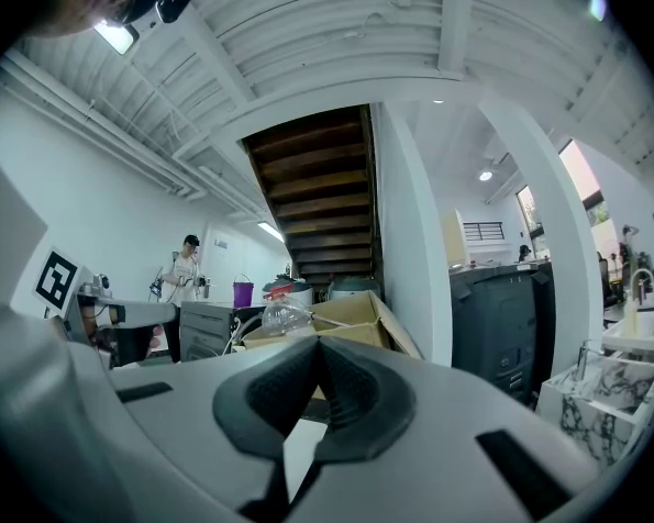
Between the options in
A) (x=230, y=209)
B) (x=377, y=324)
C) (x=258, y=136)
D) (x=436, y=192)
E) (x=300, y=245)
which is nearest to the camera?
(x=377, y=324)

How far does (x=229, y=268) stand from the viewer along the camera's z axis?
2.890 metres

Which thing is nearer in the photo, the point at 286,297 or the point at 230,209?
the point at 286,297

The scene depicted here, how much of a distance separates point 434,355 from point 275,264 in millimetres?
4223

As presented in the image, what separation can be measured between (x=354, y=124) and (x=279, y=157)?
87.7 cm

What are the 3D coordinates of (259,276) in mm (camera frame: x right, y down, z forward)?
(-1582, 356, 3746)

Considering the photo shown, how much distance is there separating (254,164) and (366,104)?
131.1cm

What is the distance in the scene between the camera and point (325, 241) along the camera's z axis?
232.9cm

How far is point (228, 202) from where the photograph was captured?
247.5 centimetres

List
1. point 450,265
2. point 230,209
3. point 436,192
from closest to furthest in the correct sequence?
point 450,265
point 230,209
point 436,192

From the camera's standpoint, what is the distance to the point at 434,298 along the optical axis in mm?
663

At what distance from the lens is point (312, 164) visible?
1588 millimetres

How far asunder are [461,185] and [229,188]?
7770mm

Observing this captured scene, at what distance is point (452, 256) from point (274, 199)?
230.4cm

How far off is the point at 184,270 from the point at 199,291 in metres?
0.436

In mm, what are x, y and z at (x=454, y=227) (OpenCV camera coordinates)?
(1588, -407, 1765)

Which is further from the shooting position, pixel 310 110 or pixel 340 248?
pixel 340 248

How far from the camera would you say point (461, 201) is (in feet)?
17.714

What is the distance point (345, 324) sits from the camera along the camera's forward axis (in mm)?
722

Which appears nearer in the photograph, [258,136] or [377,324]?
[377,324]

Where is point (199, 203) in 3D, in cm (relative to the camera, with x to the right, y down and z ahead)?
(-211.1, -95.2, 224.9)

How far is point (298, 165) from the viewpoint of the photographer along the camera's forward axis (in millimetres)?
1598

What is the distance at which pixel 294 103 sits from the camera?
100.5cm
